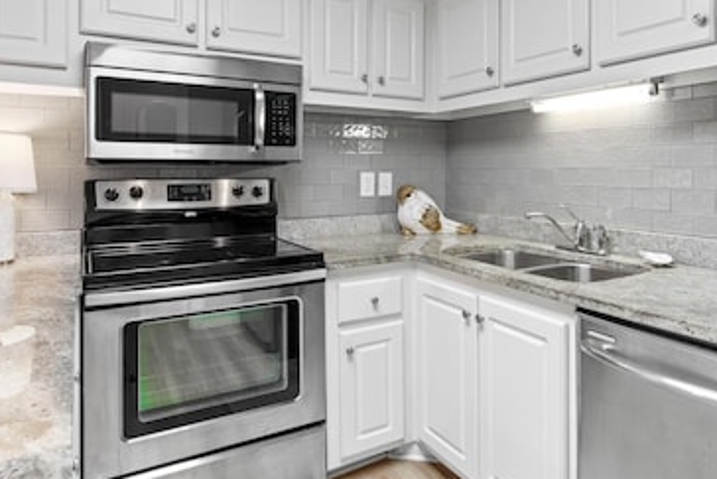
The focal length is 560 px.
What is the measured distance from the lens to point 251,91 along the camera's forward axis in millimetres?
2234

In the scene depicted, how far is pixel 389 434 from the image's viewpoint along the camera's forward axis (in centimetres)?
233

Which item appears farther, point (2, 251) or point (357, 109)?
point (357, 109)

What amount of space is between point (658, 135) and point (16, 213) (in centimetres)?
246

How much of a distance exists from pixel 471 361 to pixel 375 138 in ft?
4.48

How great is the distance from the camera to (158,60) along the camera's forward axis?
207 cm

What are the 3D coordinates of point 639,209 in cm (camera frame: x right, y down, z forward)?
(108, -12, 204)

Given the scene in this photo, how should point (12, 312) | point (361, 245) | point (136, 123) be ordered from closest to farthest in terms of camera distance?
point (12, 312) < point (136, 123) < point (361, 245)

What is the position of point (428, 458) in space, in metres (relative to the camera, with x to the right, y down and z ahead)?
(0.31, 0.90, 2.42)

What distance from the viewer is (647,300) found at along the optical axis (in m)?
1.39

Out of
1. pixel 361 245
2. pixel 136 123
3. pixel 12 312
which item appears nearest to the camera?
pixel 12 312

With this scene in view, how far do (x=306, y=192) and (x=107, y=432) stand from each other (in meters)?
1.32

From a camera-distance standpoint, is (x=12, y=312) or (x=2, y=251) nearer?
(x=12, y=312)

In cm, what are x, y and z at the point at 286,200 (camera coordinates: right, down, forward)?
(-33, -20, 274)

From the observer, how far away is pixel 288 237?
9.00 feet

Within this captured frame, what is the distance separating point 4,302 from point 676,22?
194cm

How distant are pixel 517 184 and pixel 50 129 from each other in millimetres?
2010

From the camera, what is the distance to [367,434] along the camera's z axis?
2291 millimetres

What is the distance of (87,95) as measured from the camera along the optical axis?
201 cm

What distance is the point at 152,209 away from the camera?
7.88ft

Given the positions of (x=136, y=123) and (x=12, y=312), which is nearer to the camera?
(x=12, y=312)

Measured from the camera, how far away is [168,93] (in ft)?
6.96

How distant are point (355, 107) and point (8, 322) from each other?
166 cm
